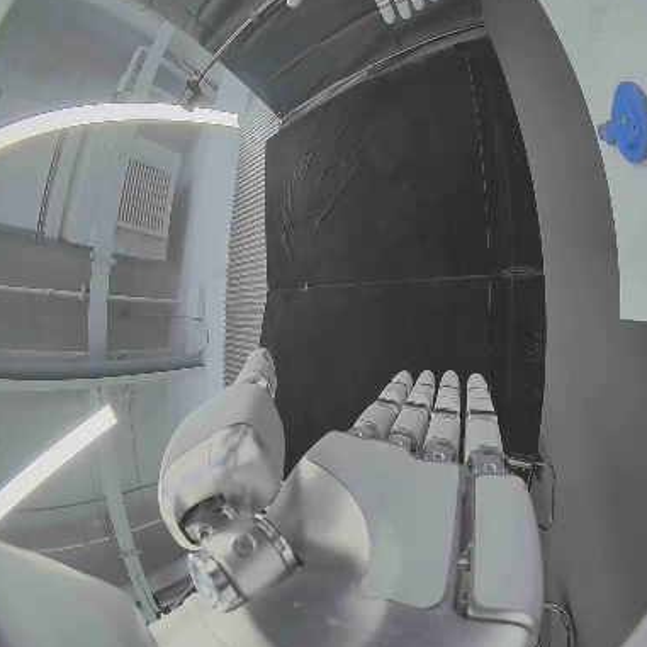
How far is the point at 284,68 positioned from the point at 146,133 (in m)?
1.50

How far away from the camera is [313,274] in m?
0.99

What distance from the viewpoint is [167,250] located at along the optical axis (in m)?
1.73

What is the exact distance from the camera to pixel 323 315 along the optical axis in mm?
963

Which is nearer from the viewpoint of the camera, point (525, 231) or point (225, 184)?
point (525, 231)

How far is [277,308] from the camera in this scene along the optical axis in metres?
1.11

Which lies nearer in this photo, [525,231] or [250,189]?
[525,231]

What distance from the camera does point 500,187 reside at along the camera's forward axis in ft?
1.94

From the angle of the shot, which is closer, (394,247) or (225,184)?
(394,247)

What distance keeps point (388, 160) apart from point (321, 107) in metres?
0.47

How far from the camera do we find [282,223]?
109.3 centimetres

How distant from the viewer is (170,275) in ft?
5.82

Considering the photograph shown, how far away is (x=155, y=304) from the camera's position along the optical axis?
1.67 meters

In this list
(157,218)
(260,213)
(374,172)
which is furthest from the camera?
(157,218)

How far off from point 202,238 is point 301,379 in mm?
1278

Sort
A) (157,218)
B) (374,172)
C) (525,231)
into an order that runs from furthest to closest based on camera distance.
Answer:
(157,218)
(374,172)
(525,231)

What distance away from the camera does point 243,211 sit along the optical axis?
1.31m

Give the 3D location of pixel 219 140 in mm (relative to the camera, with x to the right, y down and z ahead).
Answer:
(-885, -1203, 1585)

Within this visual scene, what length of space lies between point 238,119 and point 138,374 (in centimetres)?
174.9

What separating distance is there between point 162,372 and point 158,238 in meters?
0.90

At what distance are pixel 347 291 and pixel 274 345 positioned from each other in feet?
1.45

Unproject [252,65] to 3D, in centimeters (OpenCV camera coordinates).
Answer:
(-39.9, -107.9, 89.1)

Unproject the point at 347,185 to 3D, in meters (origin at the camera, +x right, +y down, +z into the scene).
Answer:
(0.095, -0.457, 0.887)
